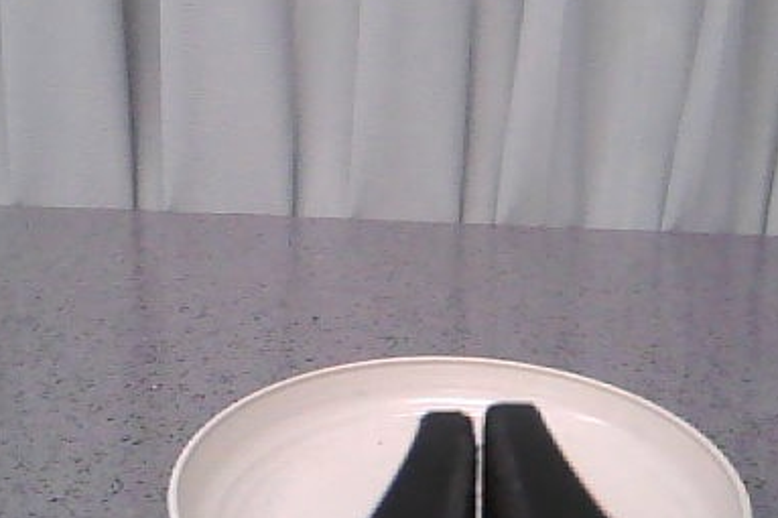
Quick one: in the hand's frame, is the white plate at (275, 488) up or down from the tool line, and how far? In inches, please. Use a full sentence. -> In the gripper frame, the vertical correction needed to align with the white plate at (275, 488) is 6.1 inches down.
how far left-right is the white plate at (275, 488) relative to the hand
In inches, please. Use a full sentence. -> Compared with the fingertips, the white plate at (275, 488) sits off to the side by 2.8 inches left.
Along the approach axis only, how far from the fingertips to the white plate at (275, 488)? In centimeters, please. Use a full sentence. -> Ignoring sideways offset, the white plate at (275, 488) is ahead of the fingertips along the gripper's pointing direction by 20.9 centimeters.
